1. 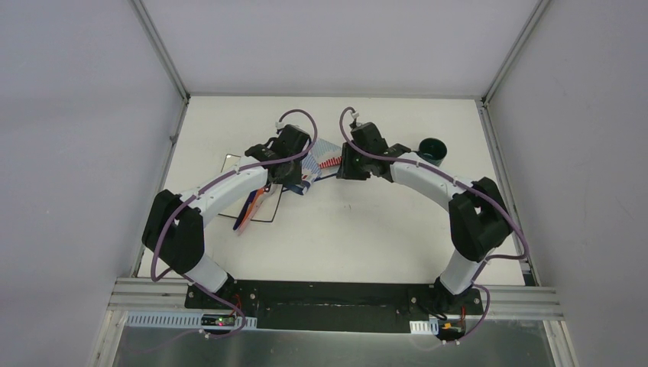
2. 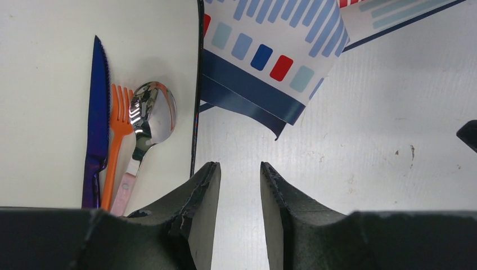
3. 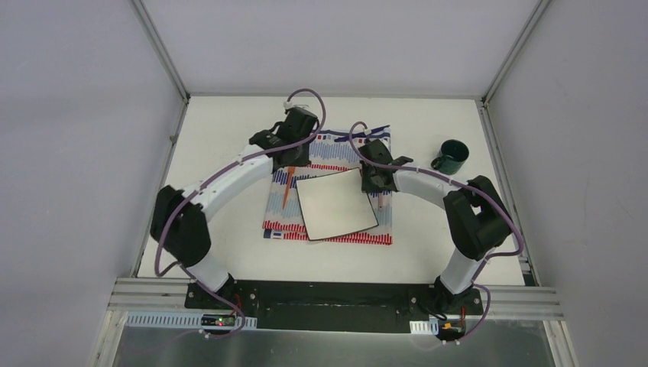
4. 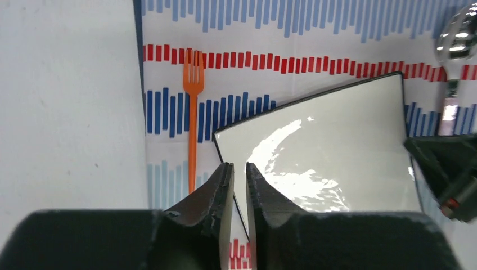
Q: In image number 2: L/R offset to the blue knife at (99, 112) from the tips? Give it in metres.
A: left by 0.126 meters
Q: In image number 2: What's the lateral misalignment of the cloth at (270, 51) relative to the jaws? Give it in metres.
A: right by 0.024 meters
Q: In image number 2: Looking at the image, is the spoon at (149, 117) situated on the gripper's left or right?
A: left
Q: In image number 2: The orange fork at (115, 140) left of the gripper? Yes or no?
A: yes
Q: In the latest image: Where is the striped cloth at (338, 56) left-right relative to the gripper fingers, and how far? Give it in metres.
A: right by 0.119 meters
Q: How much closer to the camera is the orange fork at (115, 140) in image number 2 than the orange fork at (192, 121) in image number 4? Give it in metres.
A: 0.073 meters
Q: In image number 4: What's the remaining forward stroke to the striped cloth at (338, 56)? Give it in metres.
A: 0.188 meters
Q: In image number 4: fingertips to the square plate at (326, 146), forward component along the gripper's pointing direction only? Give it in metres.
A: 0.112 meters
